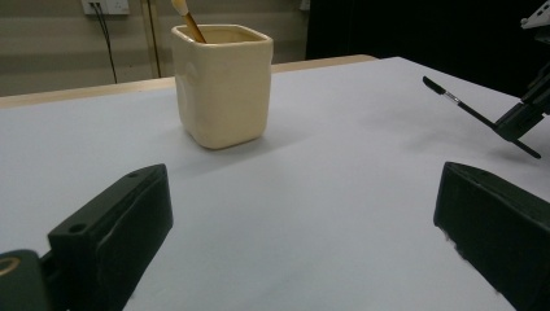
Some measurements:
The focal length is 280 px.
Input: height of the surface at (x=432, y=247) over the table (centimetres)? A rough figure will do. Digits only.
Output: 0
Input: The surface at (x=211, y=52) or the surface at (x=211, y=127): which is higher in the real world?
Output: surface at (x=211, y=52)
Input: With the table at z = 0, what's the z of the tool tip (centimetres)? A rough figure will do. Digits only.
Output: 10
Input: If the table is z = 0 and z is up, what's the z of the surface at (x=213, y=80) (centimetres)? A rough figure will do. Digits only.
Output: 8
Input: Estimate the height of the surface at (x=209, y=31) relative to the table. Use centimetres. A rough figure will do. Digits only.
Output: 11
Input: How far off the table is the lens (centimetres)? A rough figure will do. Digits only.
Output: 17
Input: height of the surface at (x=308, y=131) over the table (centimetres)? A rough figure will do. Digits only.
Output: 0
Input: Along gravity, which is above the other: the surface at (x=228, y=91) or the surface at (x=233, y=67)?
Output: surface at (x=233, y=67)
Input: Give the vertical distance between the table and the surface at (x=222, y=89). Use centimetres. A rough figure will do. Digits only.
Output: 7
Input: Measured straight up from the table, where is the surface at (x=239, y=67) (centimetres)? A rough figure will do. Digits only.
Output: 9
